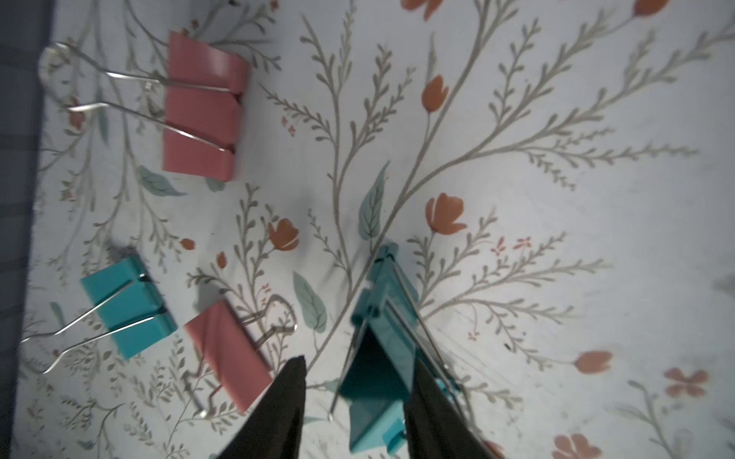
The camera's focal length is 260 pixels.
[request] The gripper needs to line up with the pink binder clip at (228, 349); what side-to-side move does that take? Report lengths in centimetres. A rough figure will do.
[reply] Probably 7 cm to the left.
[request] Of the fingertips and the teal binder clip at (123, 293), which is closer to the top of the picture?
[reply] The teal binder clip at (123, 293) is nearer the top of the picture than the fingertips.
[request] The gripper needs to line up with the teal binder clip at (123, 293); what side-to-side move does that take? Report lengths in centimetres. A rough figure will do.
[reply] Probably 14 cm to the left.
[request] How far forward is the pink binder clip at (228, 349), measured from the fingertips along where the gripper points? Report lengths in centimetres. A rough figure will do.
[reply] 3 cm or so.
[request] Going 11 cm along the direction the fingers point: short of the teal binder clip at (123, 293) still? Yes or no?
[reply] no
